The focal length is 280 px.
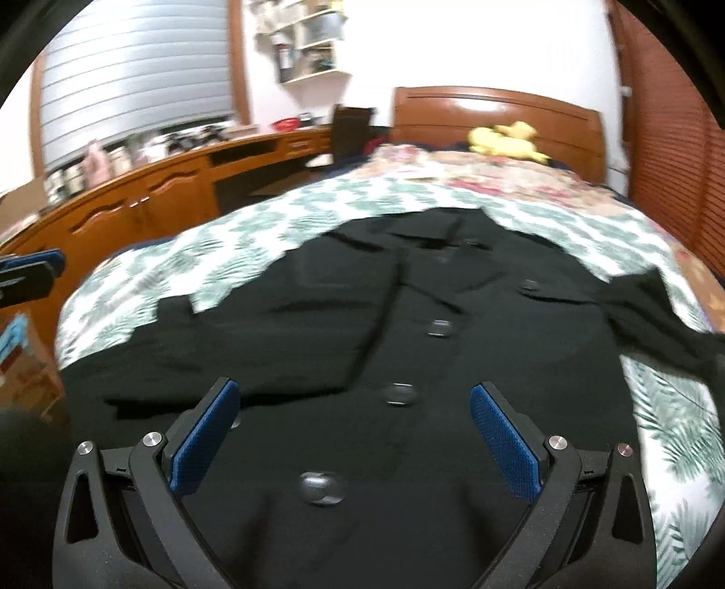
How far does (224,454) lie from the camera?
0.485 feet

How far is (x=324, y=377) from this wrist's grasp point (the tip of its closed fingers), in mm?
96

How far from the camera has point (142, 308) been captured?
0.33m

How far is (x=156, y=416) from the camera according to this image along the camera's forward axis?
0.541 feet

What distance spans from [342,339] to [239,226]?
1.653ft

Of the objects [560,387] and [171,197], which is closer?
[560,387]

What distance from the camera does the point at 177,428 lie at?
7.1cm

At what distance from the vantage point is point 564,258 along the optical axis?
1.116ft

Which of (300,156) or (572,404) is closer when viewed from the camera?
(572,404)

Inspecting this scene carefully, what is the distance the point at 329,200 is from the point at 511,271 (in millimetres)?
516

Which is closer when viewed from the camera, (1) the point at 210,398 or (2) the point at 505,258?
(1) the point at 210,398

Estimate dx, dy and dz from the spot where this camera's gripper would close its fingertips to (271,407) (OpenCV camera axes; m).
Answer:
(-0.062, 0.041, 0.059)

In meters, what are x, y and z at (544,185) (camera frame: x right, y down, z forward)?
(0.854, -0.519, 0.965)

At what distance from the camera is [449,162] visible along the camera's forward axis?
1.26m

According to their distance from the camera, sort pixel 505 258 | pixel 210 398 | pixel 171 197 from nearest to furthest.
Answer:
pixel 210 398 → pixel 505 258 → pixel 171 197

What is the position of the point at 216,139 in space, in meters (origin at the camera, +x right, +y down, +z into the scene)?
(-0.774, -0.904, 1.233)

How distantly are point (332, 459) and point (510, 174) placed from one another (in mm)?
1395

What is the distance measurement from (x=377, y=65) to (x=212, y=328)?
217.4 centimetres

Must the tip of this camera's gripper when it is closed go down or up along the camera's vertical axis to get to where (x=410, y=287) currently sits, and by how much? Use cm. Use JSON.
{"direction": "up", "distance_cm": 5.2}

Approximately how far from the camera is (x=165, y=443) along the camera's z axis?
0.06 m

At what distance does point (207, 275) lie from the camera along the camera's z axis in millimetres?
419

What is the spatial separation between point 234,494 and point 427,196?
765 mm

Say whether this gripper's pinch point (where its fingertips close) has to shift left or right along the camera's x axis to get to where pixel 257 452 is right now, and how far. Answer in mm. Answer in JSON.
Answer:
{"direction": "left", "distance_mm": 64}

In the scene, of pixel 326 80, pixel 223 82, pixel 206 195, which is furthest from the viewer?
pixel 326 80

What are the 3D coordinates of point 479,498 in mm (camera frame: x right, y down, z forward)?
(70, 111, 117)

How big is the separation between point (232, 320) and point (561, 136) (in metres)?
1.92

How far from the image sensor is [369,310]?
0.29 meters
